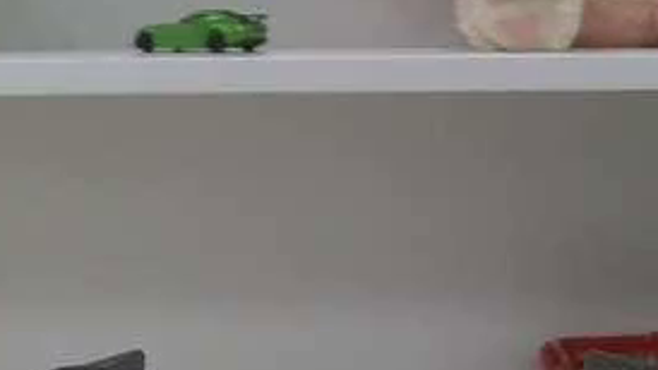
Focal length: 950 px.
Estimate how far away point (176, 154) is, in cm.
72.5
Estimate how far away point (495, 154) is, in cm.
72.8
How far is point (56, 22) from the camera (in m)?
0.71
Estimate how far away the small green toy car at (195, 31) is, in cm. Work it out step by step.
True span: about 7.6 cm
Edge pixels: (140, 31), (267, 31)
Apparent span = 267 - 140 = 127 px
Depth = focal length * true span / apparent span = 950 * 7.6 / 127 = 56.9 cm
